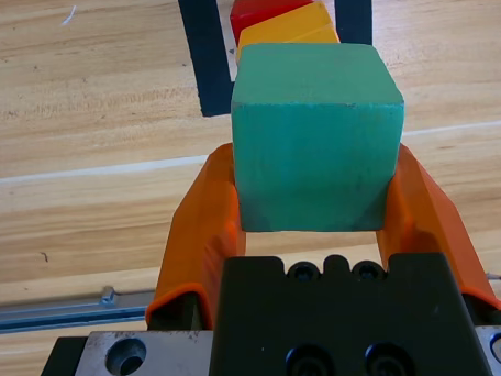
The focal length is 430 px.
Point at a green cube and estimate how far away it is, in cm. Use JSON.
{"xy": [318, 136], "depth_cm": 10.1}
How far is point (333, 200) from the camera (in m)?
0.111
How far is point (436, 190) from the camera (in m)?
0.106
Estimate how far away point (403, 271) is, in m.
0.079
